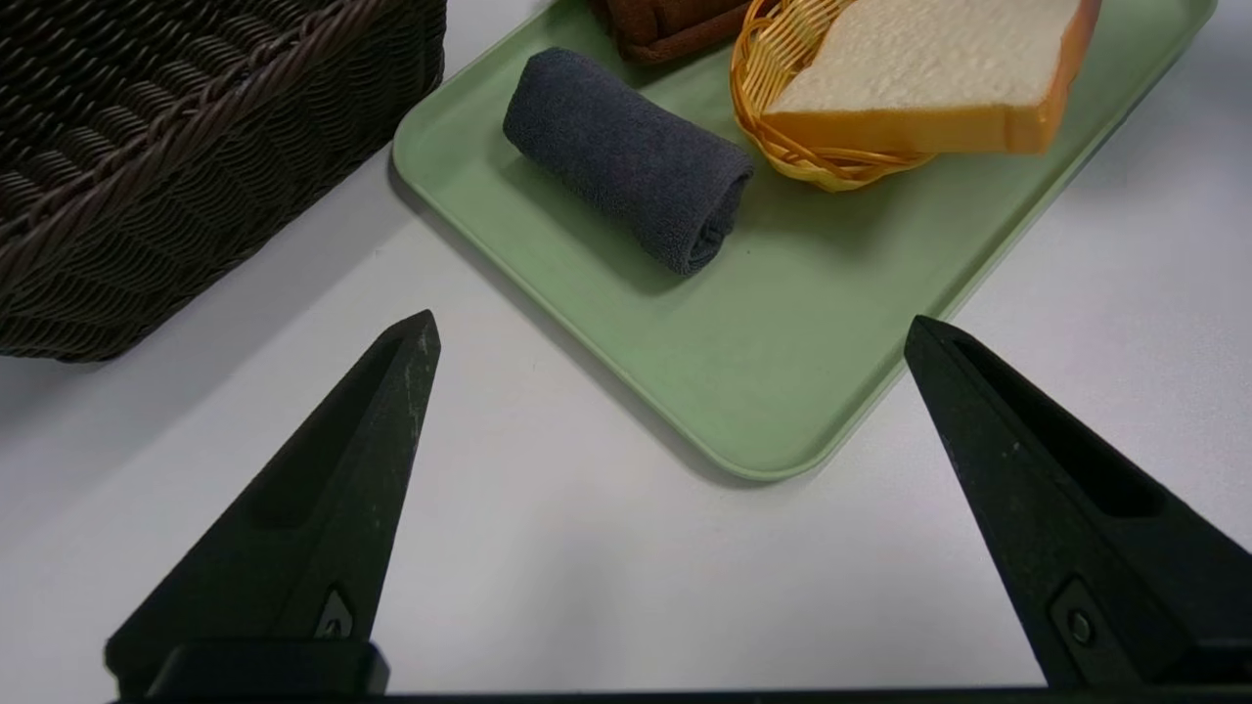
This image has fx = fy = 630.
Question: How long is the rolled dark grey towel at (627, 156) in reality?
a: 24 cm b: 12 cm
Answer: b

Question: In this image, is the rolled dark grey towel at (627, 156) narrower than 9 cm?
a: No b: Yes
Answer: b

